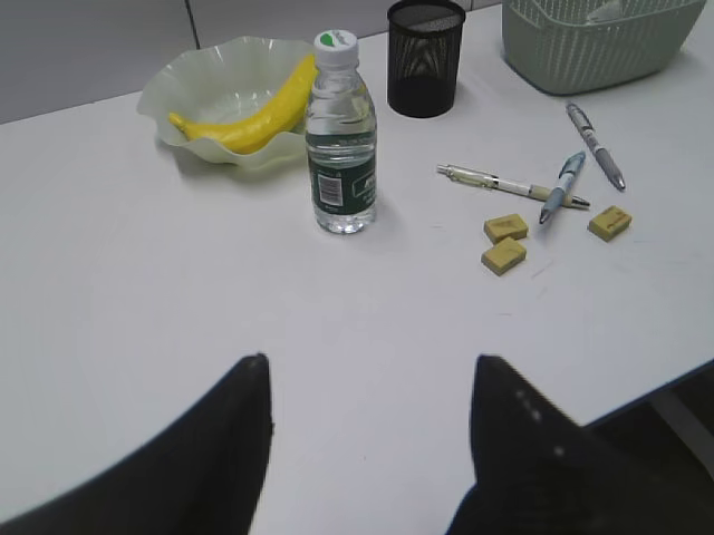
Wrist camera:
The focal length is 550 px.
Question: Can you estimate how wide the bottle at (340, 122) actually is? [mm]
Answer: 54 mm wide.

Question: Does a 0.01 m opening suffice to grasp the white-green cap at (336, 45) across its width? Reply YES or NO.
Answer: NO.

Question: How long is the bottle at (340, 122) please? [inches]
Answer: I make the bottle at (340, 122) about 6.7 in.

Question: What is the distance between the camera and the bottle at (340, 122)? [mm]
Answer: The camera is 414 mm from the bottle at (340, 122).

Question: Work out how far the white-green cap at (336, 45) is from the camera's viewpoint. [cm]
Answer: Close to 38.4 cm.

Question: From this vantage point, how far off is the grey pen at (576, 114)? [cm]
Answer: Close to 60.0 cm.

